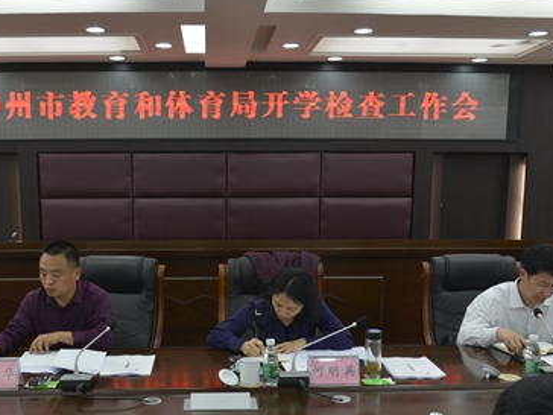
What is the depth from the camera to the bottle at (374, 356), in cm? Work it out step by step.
Edges: (373, 327), (372, 378)
Real size across the line of sight: about 20.3 cm
Size in the image = sqrt((373 - 372)^2 + (378 - 327)^2) = 51 px
Focal length: about 650 px
Distance = focal length * real size / size in the image = 650 * 20.3 / 51 = 258.7 cm
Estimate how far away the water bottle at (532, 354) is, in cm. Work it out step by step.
Edges: (532, 334), (532, 375)
Real size across the line of sight: about 16.4 cm
Size in the image = 375 - 334 = 41 px
Distance = focal length * real size / size in the image = 650 * 16.4 / 41 = 260.0 cm
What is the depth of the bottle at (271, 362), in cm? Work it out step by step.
Edges: (272, 338), (269, 386)
Real size across the line of sight: about 18.6 cm
Size in the image = sqrt((272 - 269)^2 + (386 - 338)^2) = 48 px
Distance = focal length * real size / size in the image = 650 * 18.6 / 48 = 251.9 cm
